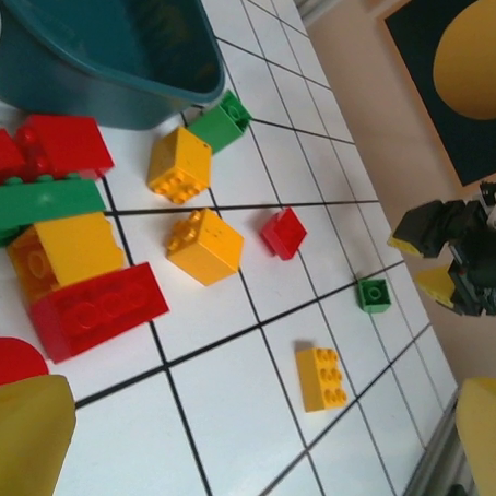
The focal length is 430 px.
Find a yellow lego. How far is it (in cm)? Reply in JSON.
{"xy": [203, 246], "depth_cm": 27.8}
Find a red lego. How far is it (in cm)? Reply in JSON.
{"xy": [80, 315], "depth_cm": 20.5}
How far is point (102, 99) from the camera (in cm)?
24.6
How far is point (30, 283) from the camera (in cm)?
20.9
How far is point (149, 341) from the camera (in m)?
0.256
